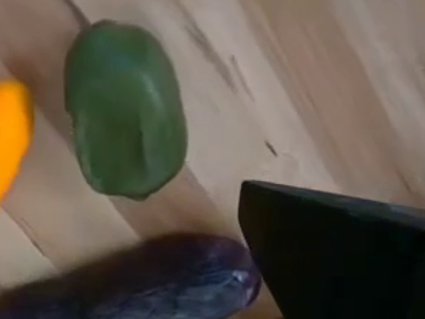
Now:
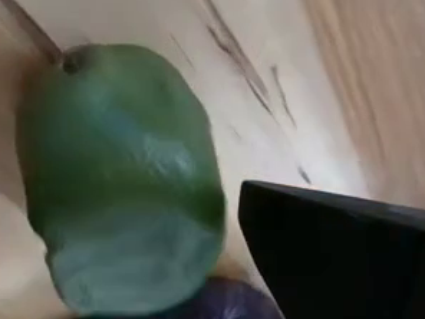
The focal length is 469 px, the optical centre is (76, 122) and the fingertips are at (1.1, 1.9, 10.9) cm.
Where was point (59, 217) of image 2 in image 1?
[83, 107]
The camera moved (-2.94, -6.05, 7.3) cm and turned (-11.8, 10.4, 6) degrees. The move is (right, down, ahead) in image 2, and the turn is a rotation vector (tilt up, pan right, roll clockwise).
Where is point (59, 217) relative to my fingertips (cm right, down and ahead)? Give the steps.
Same point in image 1: (83, 107)
Lens distortion: small
Without the rotation = (83, 107) rotated by (11.8, -10.4, -6) degrees = (-11, 11)
Shift in y = 11 - 217 = -206 px
Pixels from centre = 11 - 122 = -111 px
Depth = (focal length * move down - pixels from centre * move ahead) / shift = (469 * (-6.05) - (-111) * 7.3) / (-206) = (-2837.45 - (-810.3)) / (-206) = -2027.15 / (-206) = 9.8 cm
Right of the camera = (x - centre x) * depth / focal length = (59 - 76) * 9.8 / 469 = -0.4 cm
Down from the camera = (y - centre y) * depth / focal length = (217 - 122) * 9.8 / 469 = 2.0 cm
From the fingertips = (right, down, depth) - fingertips = (-0.4, 2.0, 9.8) - (1.1, 1.9, 10.9) = (-1.5, 0.1, -1.1) cm
Between the fingers? yes
